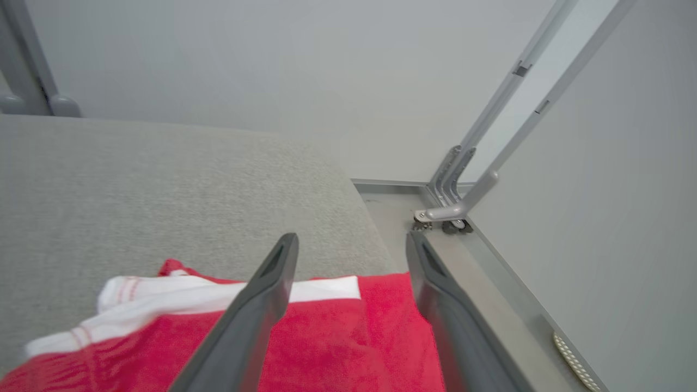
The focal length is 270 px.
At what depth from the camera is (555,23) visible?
1.875 feet

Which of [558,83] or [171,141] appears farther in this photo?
[558,83]

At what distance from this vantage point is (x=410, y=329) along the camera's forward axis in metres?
0.185

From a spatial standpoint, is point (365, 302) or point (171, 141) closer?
point (365, 302)

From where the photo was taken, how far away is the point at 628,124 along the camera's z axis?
1.430ft

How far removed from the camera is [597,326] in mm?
507

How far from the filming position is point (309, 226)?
25.2 centimetres

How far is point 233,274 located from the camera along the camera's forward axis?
19.4 cm

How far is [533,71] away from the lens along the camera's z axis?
2.165ft

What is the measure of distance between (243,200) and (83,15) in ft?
1.544

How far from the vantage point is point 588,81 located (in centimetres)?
48.8

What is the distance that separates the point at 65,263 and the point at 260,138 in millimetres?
223

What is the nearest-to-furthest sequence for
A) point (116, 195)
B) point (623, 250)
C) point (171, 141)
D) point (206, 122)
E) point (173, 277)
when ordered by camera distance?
1. point (173, 277)
2. point (116, 195)
3. point (171, 141)
4. point (623, 250)
5. point (206, 122)

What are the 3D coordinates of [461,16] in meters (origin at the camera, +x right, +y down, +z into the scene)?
(0.230, -0.407, 0.535)

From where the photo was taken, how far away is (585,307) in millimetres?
522

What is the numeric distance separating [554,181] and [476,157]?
295mm

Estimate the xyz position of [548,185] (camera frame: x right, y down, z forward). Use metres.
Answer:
(0.435, -0.067, 0.574)

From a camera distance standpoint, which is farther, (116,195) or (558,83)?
(558,83)

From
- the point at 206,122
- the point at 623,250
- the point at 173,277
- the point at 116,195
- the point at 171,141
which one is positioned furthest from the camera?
the point at 206,122

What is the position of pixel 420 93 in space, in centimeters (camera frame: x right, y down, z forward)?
(17.6, -29.7, 65.0)

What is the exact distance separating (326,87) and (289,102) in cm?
8.8

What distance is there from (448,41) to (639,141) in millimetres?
394

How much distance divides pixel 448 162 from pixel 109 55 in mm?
843
